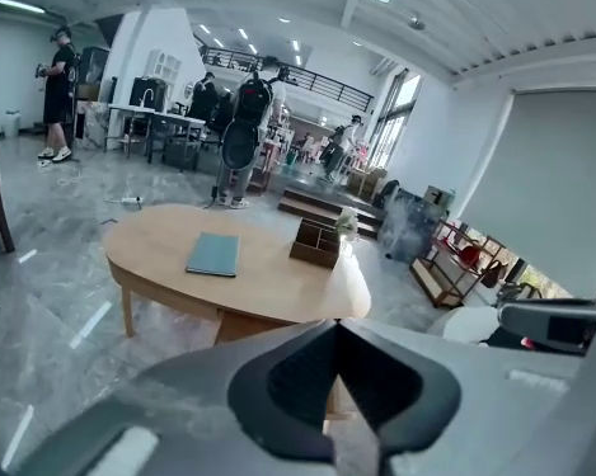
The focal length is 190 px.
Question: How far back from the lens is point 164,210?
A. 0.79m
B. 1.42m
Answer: A.

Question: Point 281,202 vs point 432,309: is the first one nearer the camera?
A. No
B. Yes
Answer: A.

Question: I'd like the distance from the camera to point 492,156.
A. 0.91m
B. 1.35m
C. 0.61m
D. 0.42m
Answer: B.

